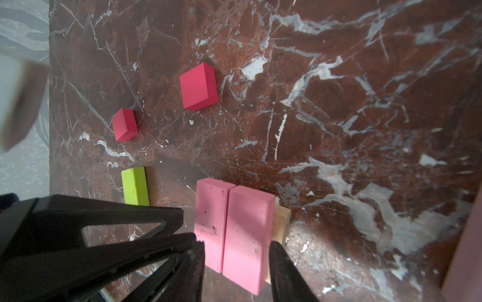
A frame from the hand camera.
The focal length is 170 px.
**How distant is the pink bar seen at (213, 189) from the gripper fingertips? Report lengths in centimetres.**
The gap is 4 centimetres.

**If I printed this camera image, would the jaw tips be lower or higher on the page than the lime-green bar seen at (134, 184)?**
The jaw tips are lower in the camera image.

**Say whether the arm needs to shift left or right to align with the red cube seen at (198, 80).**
Should be left.

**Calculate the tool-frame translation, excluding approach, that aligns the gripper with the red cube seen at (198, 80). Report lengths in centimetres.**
The sideways and vertical offset from the gripper's axis to the red cube seen at (198, 80) is 3 centimetres left and 7 centimetres up.

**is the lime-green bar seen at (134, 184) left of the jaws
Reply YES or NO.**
YES

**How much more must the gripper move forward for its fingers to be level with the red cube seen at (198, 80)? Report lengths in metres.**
The red cube seen at (198, 80) is 0.10 metres ahead.

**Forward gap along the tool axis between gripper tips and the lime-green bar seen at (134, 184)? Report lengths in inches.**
4 inches forward.

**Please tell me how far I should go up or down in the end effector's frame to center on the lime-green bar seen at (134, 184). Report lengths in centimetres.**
The TCP, moving up or down in the gripper's frame to center on the lime-green bar seen at (134, 184), needs to go 4 centimetres down.

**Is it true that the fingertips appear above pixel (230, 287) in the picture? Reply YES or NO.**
YES.

